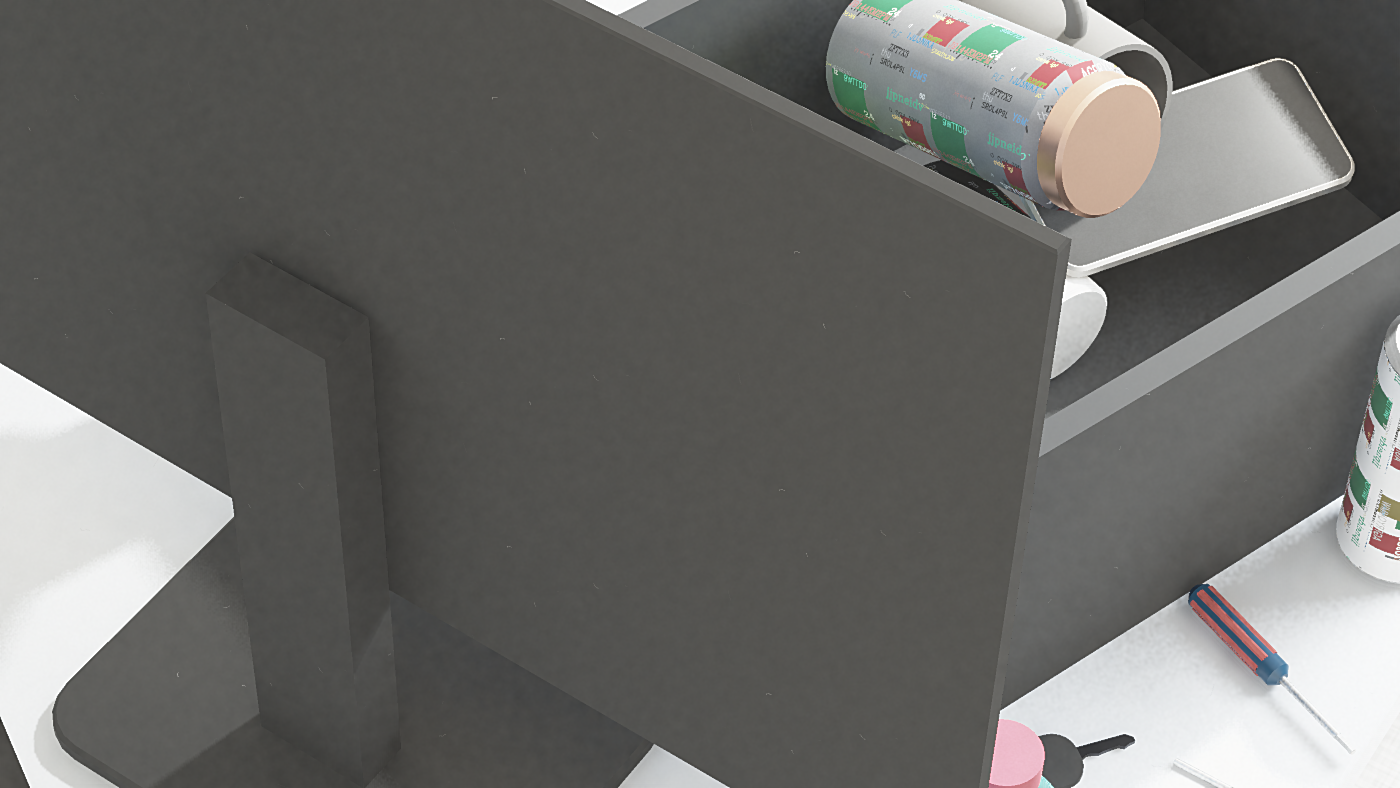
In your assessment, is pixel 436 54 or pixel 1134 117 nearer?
pixel 436 54

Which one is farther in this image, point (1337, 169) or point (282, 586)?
point (1337, 169)

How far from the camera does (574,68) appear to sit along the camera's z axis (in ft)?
3.526

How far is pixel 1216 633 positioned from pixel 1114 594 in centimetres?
5.9

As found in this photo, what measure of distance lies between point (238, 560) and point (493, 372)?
32.7cm

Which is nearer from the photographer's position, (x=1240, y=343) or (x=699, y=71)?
(x=699, y=71)

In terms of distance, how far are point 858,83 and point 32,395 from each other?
1.328ft

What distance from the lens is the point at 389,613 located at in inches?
53.95

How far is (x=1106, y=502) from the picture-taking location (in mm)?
1409

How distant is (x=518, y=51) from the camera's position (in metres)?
1.086

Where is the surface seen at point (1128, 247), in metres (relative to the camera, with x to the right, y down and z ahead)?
(0.194, -0.066, 1.558)

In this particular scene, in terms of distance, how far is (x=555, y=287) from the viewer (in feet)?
3.801

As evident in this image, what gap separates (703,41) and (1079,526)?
0.290m

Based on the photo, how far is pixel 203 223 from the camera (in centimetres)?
126.7

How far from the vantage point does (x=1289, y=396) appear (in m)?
1.454

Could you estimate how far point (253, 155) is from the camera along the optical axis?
1.217 metres

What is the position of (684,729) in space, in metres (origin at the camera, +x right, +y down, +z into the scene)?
(-0.006, 0.126, 1.297)
